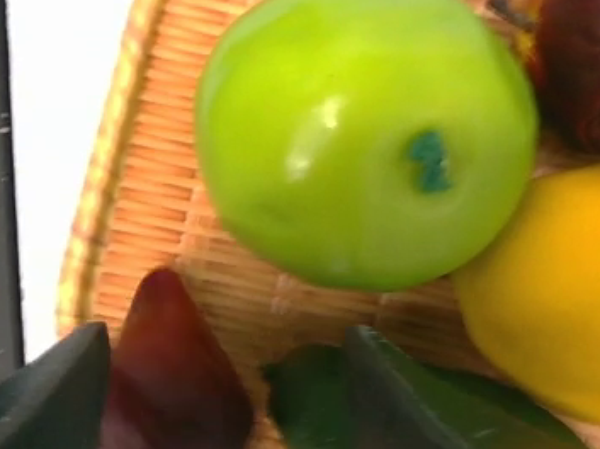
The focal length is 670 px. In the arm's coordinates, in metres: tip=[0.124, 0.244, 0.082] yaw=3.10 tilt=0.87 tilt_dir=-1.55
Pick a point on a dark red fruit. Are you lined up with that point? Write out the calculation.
Dark red fruit: pixel (172, 392)
Where the gripper would land if lowered vertically: (242, 313)
Offset right in the image ~ -0.014 m
Offset up in the image ~ -0.014 m
Image right, in the arm's axes = (cos(yaw), sin(yaw)) = (cos(3.10), sin(3.10)) = (-0.999, 0.042)
Image up, in the arm's axes = (-sin(yaw), cos(yaw)) = (-0.042, -0.999)
Move = offset right * image right + offset up * image up = -0.014 * (-0.999, 0.042) + (-0.014) * (-0.042, -0.999) = (0.015, 0.013) m
Target = tip + move = (0.124, 0.244) + (0.015, 0.013) = (0.139, 0.257) m
Length of the move = sqrt(0.015**2 + 0.013**2) = 0.01985 m
Lined up (within 0.02 m)? 0.01985 < 0.02, so yes
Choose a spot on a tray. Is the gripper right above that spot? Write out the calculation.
Tray: pixel (130, 123)
Where the gripper would land if lowered vertically: (242, 313)
Offset right in the image ~ -0.032 m
Offset up in the image ~ 0.057 m
Image right, in the arm's axes = (cos(yaw), sin(yaw)) = (cos(3.10), sin(3.10)) = (-0.999, 0.042)
Image up, in the arm's axes = (-sin(yaw), cos(yaw)) = (-0.042, -0.999)
Move = offset right * image right + offset up * image up = -0.032 * (-0.999, 0.042) + 0.057 * (-0.042, -0.999) = (0.030, -0.058) m
Target = tip + move = (0.124, 0.244) + (0.030, -0.058) = (0.154, 0.186) m
Length of the move = sqrt(0.030**2 + (-0.058)**2) = 0.065 m
Lined up (within 0.02 m)? 0.065 >= 0.02, so no
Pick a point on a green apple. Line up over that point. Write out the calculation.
Green apple: pixel (367, 123)
Where the gripper would land if lowered vertically: (242, 313)
Offset right in the image ~ 0.030 m
Offset up in the image ~ 0.045 m
Image right, in the arm's axes = (cos(yaw), sin(yaw)) = (cos(3.10), sin(3.10)) = (-0.999, 0.042)
Image up, in the arm's axes = (-sin(yaw), cos(yaw)) = (-0.042, -0.999)
Move = offset right * image right + offset up * image up = 0.030 * (-0.999, 0.042) + 0.045 * (-0.042, -0.999) = (-0.032, -0.044) m
Target = tip + move = (0.124, 0.244) + (-0.032, -0.044) = (0.092, 0.200) m
Length of the move = sqrt((-0.032)**2 + (-0.044)**2) = 0.054 m
Already lined up (within 0.02 m)? 0.054 >= 0.02, so no
